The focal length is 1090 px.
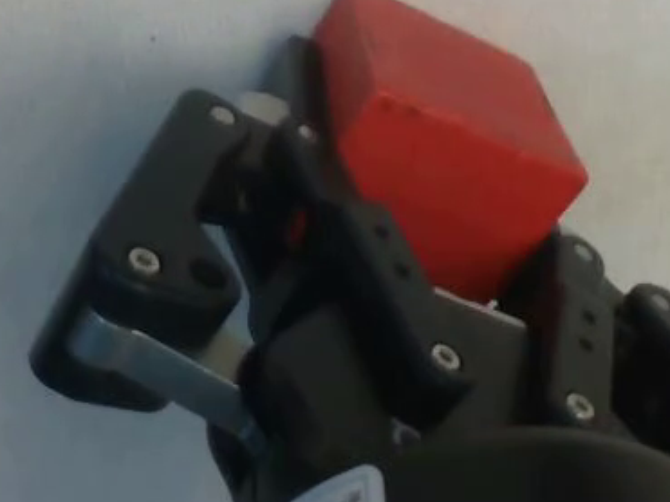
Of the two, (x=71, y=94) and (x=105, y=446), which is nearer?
(x=71, y=94)

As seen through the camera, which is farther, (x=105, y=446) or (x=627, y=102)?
(x=105, y=446)

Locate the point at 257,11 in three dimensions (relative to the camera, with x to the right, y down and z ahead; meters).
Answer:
(-0.017, -0.052, 0.243)

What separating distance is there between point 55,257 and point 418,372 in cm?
15.2

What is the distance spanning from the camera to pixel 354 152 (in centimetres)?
20.2

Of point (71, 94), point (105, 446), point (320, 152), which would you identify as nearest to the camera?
point (320, 152)

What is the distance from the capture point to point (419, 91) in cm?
20.5

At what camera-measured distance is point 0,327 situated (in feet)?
0.941

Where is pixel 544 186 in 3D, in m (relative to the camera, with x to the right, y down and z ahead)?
(0.039, -0.012, 0.210)

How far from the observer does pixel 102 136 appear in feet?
0.838

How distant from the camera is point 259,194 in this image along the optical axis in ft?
0.666

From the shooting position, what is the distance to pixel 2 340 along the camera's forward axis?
0.949ft

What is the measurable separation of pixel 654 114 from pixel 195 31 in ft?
0.376

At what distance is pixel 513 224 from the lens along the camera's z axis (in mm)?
214

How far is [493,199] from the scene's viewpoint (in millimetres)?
210

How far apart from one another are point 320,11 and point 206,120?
0.189ft

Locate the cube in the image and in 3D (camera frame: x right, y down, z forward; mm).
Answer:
[450,161], at (21, -16, 205)
